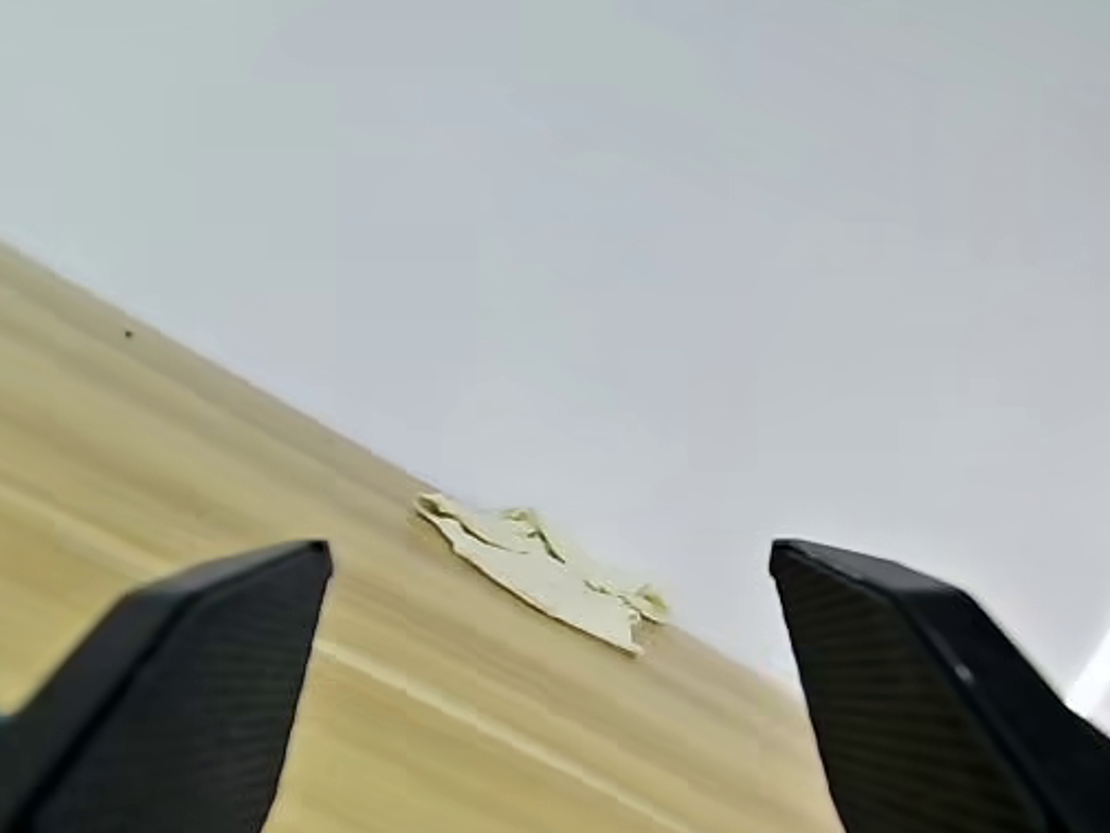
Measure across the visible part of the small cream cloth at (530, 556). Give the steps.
True span ≈ 21.4 cm
Opposite edges: (431, 493), (637, 625)
Apparent span = √((637 - 431)² + (625 - 493)²) = 245 px
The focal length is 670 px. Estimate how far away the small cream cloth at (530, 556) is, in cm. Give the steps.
Distance = focal length · true span / apparent span = 670 · 21.4 / 245 = 58.5 cm
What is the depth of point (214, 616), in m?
0.068
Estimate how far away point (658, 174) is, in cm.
55.7
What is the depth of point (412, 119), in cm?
53.3
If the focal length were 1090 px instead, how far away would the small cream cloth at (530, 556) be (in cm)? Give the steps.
Distance = focal length · true span / apparent span = 1090 · 21.4 / 245 = 95.2 cm
